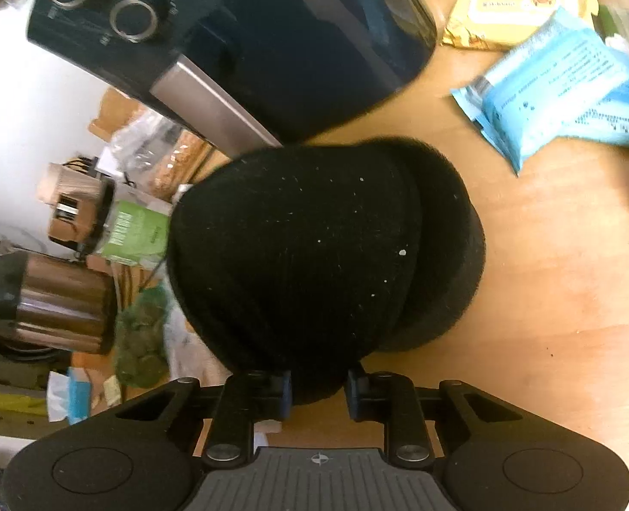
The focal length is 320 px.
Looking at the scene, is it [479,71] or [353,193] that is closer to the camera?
[353,193]

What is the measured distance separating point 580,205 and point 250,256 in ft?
0.58

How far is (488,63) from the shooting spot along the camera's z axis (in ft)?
0.61

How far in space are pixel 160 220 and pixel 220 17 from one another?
26.1 cm

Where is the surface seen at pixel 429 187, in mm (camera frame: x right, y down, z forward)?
(52, -32, 139)

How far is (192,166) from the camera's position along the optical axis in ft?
1.30

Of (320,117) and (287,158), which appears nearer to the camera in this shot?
(287,158)

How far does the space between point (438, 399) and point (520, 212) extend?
0.12 meters

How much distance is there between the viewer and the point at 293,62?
181 millimetres

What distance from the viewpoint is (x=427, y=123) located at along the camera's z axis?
207mm

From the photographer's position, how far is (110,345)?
17.27 inches

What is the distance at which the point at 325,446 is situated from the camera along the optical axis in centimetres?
18.3

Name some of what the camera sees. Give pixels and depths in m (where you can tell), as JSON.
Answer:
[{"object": "soft black fleece earmuff", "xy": [318, 251], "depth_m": 0.125}, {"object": "dark blue air fryer", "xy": [246, 49], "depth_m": 0.166}, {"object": "light blue wipes packet", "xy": [568, 92]}]

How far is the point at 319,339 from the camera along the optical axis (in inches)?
4.77

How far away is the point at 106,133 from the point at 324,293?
0.80 m

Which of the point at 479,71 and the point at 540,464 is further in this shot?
the point at 479,71

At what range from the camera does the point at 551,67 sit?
12.4 cm

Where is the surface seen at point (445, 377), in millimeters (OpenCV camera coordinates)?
(72, 65, 156)
